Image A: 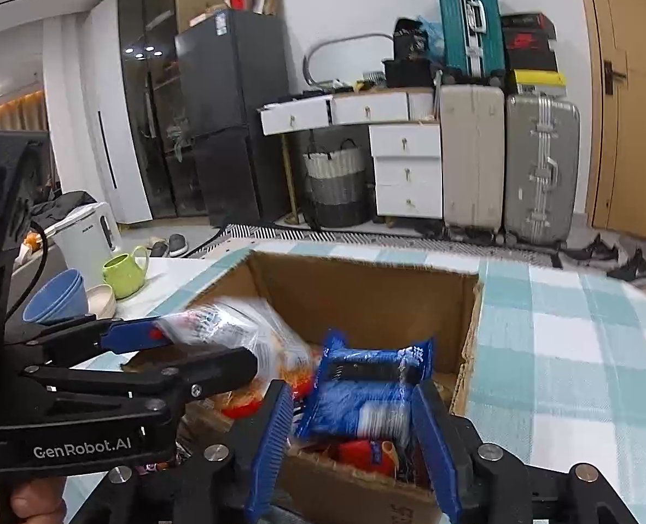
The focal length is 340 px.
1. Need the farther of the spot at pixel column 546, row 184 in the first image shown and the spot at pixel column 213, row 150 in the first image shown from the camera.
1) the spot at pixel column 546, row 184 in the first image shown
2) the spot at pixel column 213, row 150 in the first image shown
2
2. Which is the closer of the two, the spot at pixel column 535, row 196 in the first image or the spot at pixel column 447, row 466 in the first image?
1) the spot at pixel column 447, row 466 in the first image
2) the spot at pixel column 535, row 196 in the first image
1
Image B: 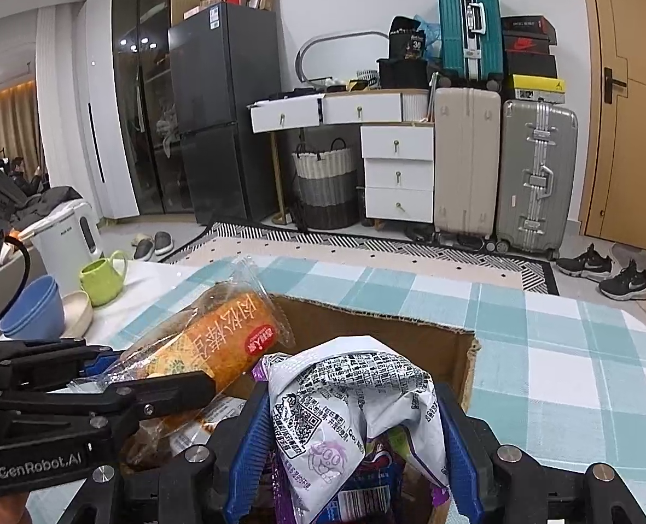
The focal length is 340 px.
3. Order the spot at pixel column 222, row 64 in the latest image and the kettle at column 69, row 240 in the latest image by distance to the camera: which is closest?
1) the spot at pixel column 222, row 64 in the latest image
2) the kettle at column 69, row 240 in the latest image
2
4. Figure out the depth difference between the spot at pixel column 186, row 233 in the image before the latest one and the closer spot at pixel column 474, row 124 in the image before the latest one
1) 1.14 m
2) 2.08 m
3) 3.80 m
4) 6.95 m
1
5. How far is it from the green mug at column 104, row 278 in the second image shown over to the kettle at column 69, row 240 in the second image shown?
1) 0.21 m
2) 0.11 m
1
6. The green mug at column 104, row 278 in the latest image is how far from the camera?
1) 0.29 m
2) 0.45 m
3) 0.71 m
3
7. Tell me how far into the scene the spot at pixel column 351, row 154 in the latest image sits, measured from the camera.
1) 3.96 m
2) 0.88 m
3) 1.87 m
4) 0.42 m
3
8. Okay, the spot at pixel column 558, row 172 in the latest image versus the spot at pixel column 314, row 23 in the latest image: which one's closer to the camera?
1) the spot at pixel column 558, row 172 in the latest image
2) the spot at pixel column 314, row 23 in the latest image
1
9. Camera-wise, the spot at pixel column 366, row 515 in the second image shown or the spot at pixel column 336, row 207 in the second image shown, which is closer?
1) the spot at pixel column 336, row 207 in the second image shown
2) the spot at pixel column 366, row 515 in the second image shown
2
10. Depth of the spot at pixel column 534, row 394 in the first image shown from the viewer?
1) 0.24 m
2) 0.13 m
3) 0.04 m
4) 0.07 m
1
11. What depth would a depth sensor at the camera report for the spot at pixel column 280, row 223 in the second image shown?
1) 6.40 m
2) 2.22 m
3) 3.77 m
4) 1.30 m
2
